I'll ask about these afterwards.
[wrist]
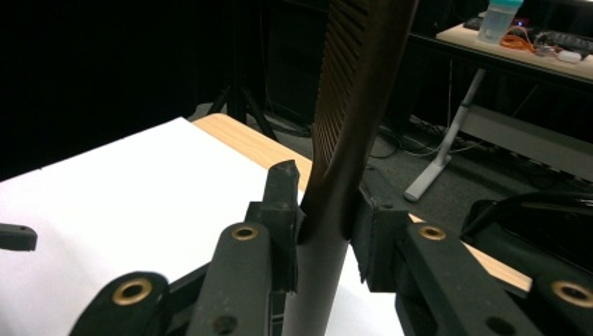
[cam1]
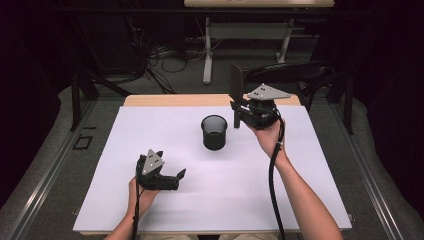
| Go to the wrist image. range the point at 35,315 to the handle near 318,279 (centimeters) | 34.4 |
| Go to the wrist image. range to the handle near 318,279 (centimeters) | 9.7 |
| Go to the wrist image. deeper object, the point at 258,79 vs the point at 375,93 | point at 258,79 |
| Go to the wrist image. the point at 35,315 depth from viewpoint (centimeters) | 29.5 |
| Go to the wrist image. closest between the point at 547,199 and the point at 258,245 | point at 258,245 |
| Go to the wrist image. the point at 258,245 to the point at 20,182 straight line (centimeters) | 52.8 |
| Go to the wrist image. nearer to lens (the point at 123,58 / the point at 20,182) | point at 20,182 |
